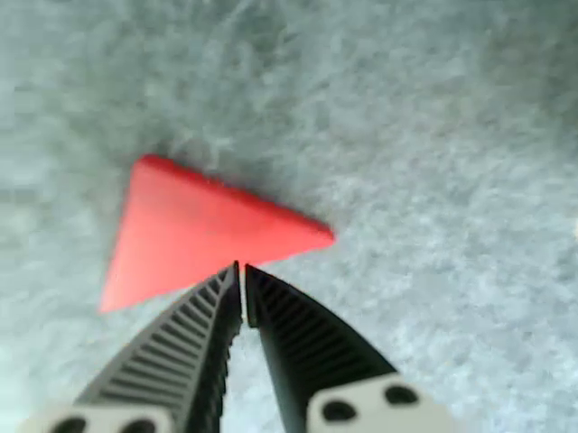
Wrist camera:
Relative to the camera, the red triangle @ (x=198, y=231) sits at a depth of 5.6 in.
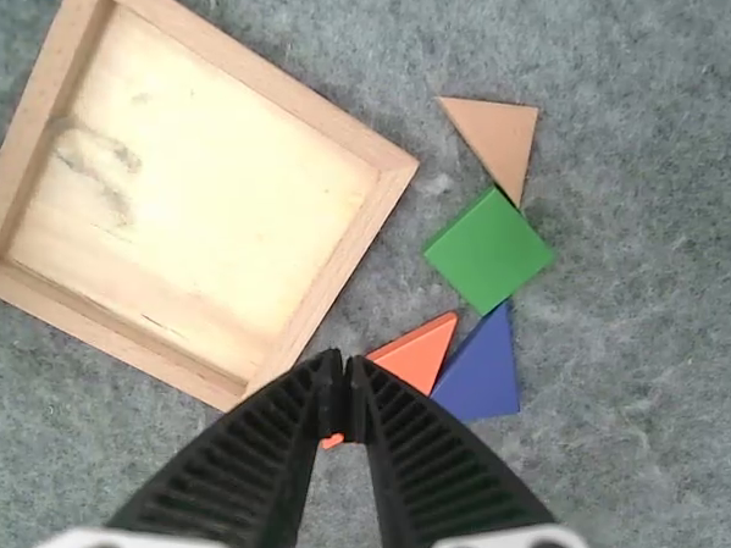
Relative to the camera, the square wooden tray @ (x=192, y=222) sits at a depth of 8.2 in.
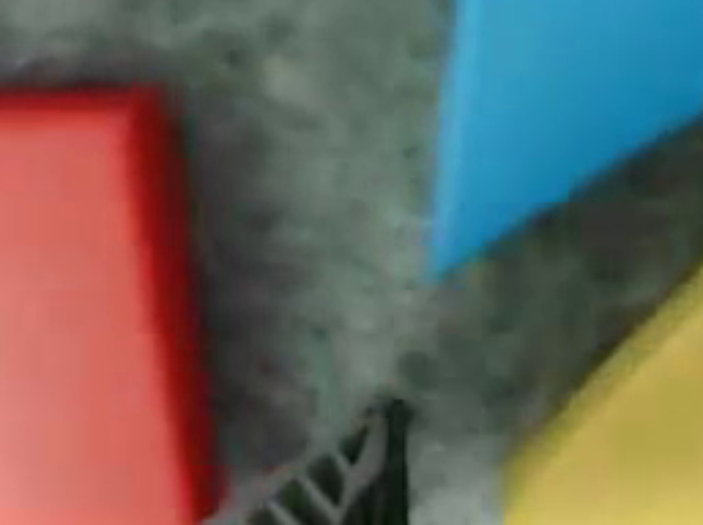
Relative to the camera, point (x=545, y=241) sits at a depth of 3.9 in.
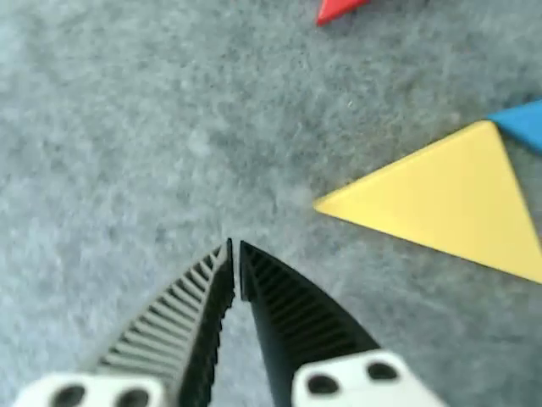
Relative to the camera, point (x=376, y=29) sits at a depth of 4.8 in.
